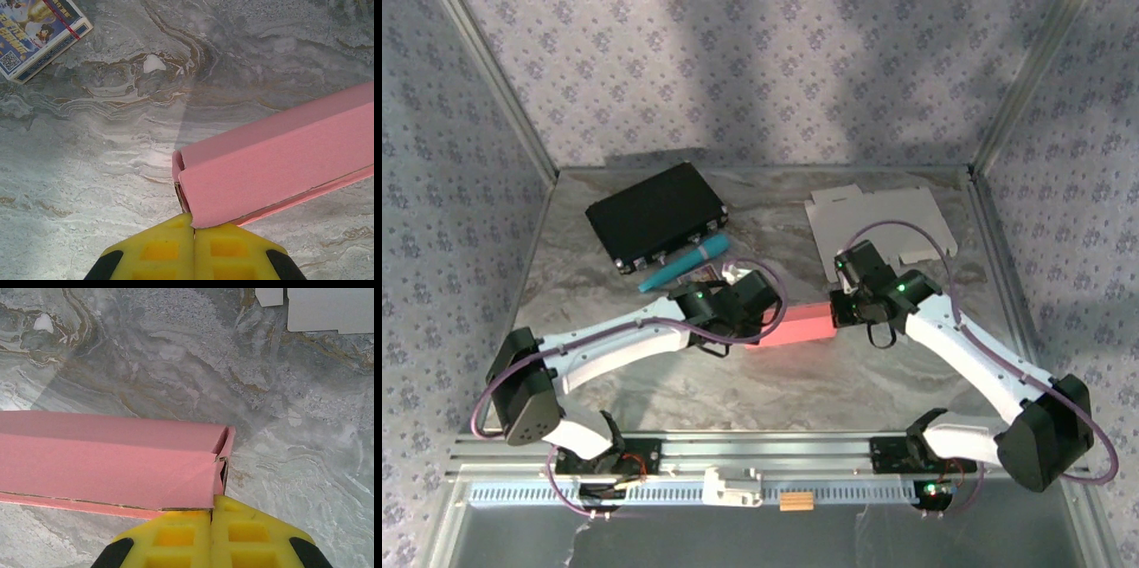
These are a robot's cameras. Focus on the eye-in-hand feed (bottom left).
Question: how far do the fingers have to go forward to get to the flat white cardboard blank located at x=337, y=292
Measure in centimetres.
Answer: Around 16.0cm

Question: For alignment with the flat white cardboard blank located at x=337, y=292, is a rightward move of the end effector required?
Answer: Yes

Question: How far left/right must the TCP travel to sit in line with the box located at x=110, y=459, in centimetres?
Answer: 3.9cm to the left

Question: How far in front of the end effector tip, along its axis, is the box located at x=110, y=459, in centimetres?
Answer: Around 1.1cm

